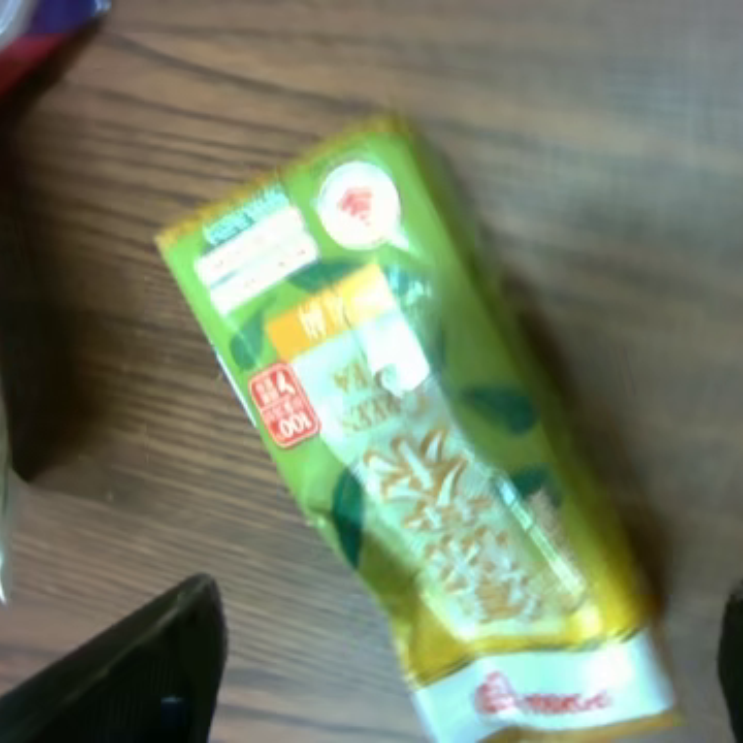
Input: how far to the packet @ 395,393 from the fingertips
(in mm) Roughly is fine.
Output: About 43mm.
